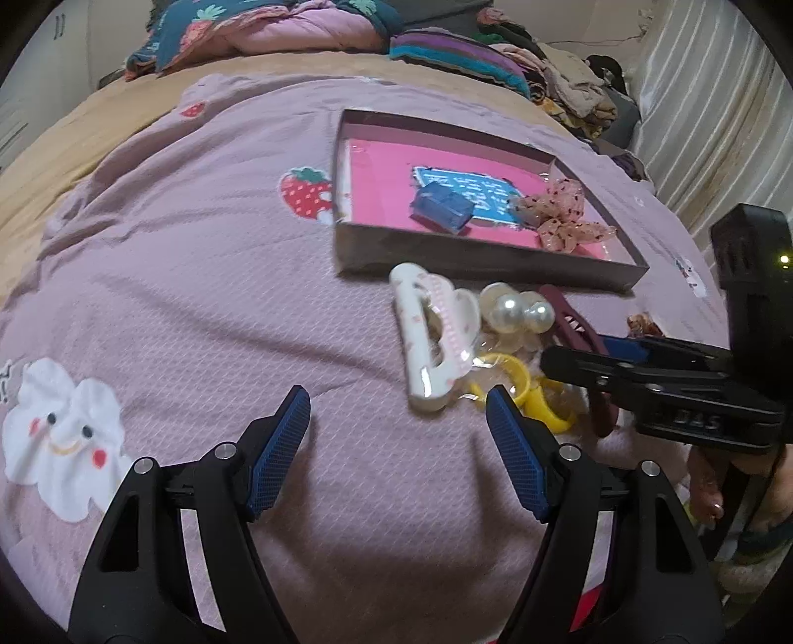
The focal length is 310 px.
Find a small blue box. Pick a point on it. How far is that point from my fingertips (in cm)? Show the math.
Where the fingertips would meet: at (394, 395), depth ≈ 13.1 cm
Small blue box: at (436, 204), depth ≈ 21.6 cm
Forward = object depth - fingertip depth = 21.6 - 13.1 = 8.5 cm
Right of the fingertips ≈ 3.1 cm
Down from the fingertips ≈ -11.8 cm
Distance = √(forward² + right² + down²) = √(8.5² + 3.1² + (-11.8)²) = 14.9 cm
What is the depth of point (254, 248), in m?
0.185
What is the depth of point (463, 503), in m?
0.122
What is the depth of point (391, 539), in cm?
10.7
